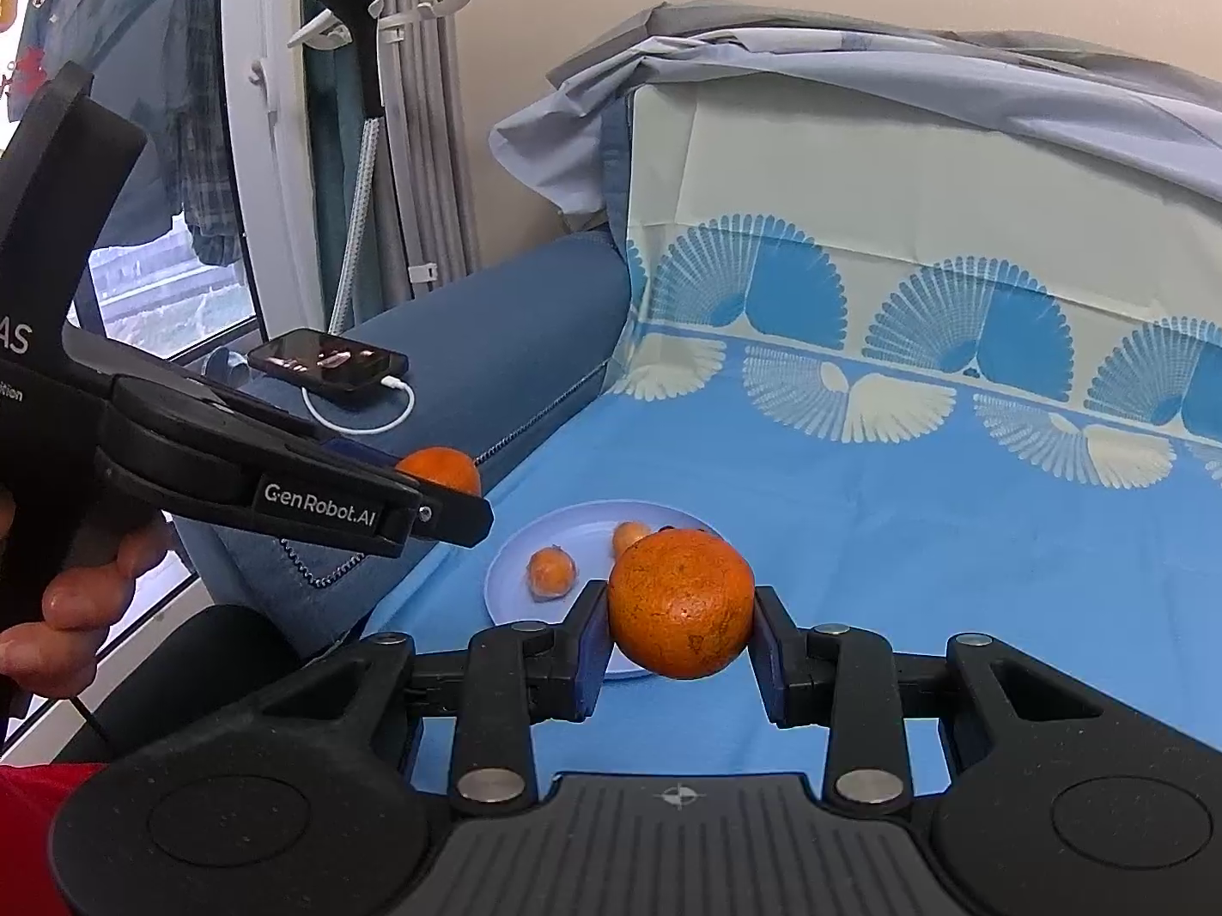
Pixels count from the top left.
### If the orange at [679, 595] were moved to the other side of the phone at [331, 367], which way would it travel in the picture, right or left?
left

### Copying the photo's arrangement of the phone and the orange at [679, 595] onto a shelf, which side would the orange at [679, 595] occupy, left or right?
right

